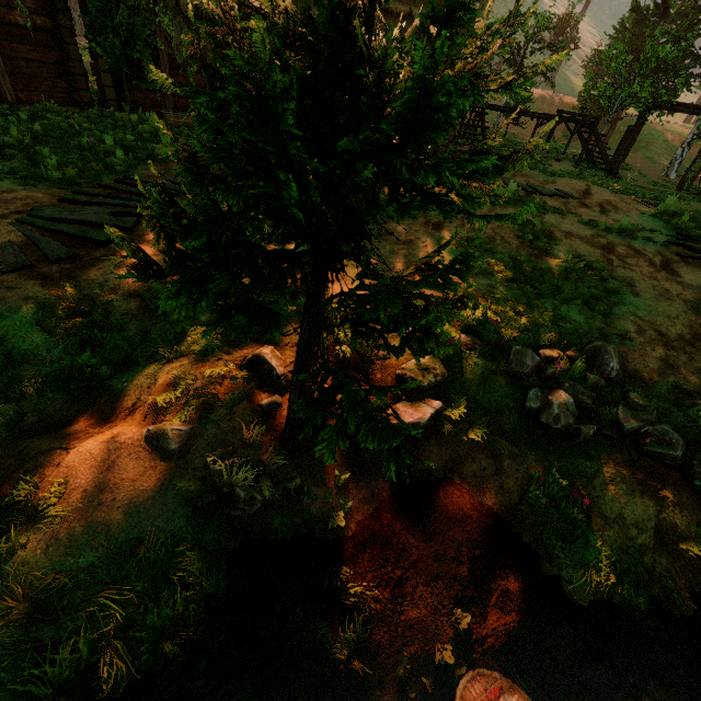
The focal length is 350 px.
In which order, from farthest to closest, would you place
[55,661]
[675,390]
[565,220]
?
1. [565,220]
2. [675,390]
3. [55,661]

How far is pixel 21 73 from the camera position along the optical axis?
10.1 m

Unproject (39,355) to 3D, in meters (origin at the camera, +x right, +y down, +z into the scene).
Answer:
(-3.20, 0.05, 3.61)

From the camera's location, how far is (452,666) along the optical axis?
2523 mm

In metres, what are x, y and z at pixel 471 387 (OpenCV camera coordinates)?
(1.37, 0.42, 3.98)

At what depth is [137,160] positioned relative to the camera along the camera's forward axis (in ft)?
27.8

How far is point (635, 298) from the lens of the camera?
225 inches

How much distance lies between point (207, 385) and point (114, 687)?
206 cm

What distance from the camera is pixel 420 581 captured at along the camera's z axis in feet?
9.20

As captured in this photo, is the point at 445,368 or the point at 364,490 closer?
the point at 364,490

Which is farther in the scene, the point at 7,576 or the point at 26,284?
the point at 26,284

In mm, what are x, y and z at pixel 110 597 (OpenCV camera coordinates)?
(-1487, 1528, 2168)

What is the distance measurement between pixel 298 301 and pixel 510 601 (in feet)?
12.0

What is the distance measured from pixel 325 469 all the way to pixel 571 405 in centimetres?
254

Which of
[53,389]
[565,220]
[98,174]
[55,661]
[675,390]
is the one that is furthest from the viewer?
[565,220]

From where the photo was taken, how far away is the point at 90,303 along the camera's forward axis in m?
4.15

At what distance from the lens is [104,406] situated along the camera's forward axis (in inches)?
133

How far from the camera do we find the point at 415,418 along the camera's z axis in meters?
3.39

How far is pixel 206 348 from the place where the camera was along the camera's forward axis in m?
3.73

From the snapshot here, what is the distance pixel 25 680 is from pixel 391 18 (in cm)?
1630

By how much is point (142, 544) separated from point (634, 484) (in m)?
4.13

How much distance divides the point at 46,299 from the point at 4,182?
14.3 feet

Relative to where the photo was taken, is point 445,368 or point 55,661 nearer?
point 55,661
